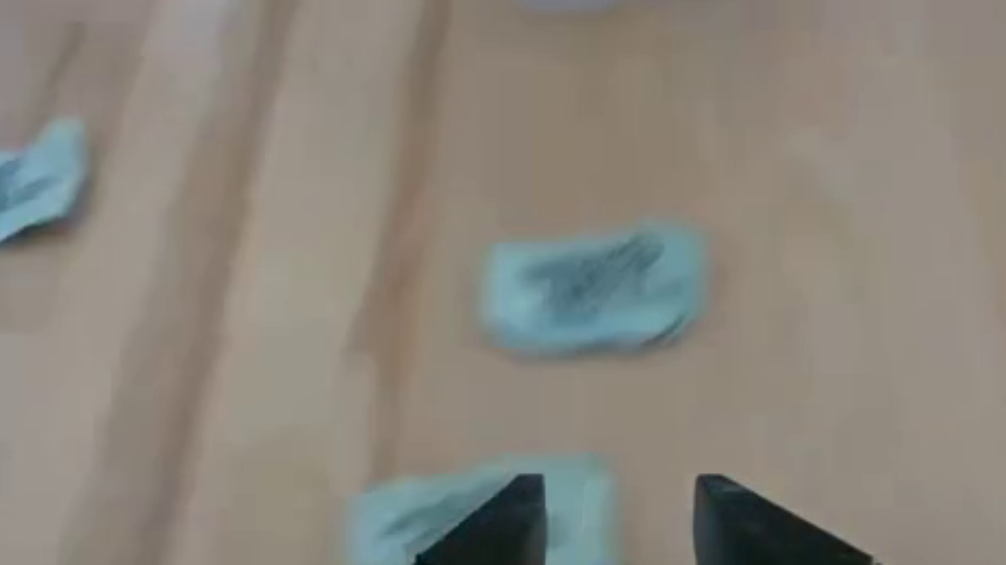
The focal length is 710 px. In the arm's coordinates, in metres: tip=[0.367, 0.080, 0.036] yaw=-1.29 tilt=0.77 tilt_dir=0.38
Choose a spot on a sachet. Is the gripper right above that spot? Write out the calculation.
Sachet: at (579, 526)
Going straight down, the gripper lands at: (618, 549)
Offset right in the image: about -0.008 m
Offset up in the image: about 0.005 m
Image right, in the arm's axes = (cos(yaw), sin(yaw)) = (cos(-1.29), sin(-1.29)) = (0.277, -0.961)
Image up, in the arm's axes = (-sin(yaw), cos(yaw)) = (0.961, 0.277)
Move = offset right * image right + offset up * image up = -0.008 * (0.277, -0.961) + 0.005 * (0.961, 0.277) = (0.003, 0.009) m
Target = tip + move = (0.367, 0.080) + (0.003, 0.009) = (0.370, 0.089) m
Length of the move = sqrt(0.003^2 + 0.009^2) = 0.009 m
Lined up (within 0.02 m)? 0.009 < 0.02, so yes
